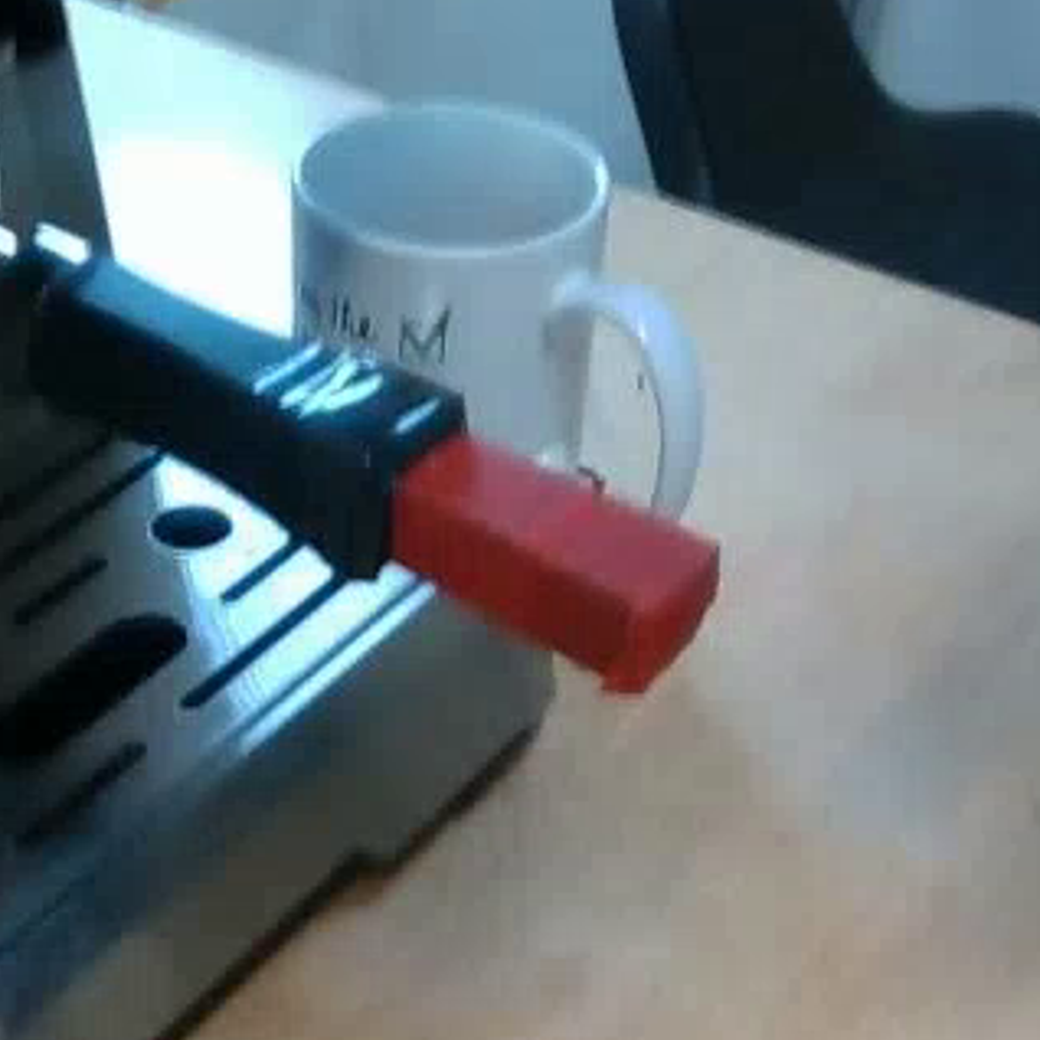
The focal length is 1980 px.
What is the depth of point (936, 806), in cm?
48.0
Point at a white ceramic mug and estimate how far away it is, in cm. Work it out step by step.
Pixel: (452, 220)
Opposite edges: (297, 168), (695, 367)
Size in pixels = sqrt((695 - 297)^2 + (367 - 168)^2) = 445 px
Real size: about 11.6 cm
Depth = focal length * real size / size in pixels = 1980 * 11.6 / 445 = 51.6 cm
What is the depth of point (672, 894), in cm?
45.5
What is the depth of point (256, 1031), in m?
0.42
